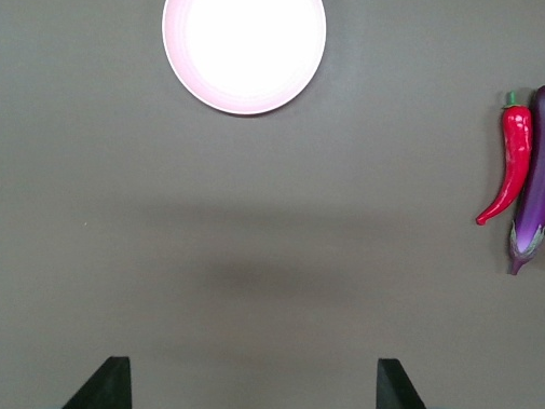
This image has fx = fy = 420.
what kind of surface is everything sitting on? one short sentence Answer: everything is on a plain, smooth grey surface.
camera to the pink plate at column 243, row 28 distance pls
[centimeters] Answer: The depth is 51.8 cm.
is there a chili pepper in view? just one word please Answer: yes
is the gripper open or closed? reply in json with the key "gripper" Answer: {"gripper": "open"}
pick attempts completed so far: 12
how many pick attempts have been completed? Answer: 12 pick attempts
